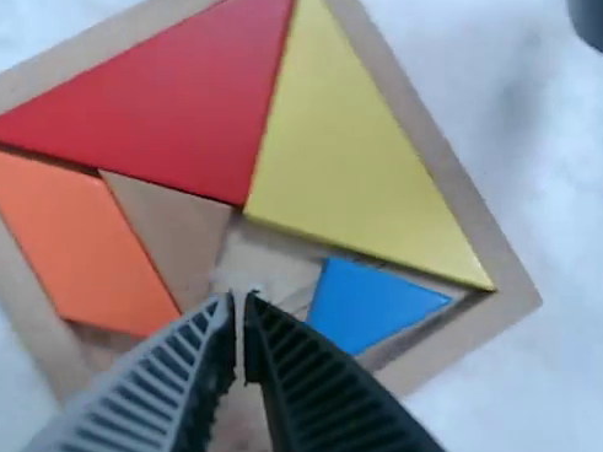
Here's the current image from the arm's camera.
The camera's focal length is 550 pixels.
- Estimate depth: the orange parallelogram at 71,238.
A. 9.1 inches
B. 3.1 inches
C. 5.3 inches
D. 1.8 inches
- C.
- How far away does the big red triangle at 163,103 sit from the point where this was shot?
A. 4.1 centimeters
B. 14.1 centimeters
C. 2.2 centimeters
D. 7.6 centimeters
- B.
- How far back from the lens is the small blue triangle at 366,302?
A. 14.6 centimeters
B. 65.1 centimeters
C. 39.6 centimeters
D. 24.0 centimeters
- A.
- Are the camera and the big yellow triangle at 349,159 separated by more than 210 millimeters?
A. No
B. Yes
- A.
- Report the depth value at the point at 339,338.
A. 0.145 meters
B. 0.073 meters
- A.
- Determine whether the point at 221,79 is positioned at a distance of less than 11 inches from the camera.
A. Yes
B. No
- A.
